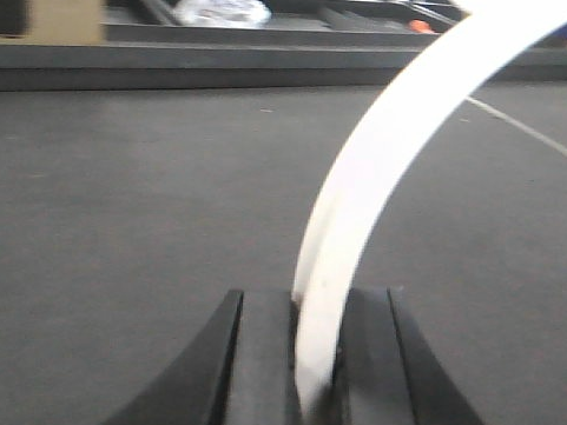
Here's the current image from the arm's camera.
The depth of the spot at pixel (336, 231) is eleven centimetres.
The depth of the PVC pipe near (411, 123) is eleven centimetres.
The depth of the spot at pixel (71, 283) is fifty-seven centimetres.
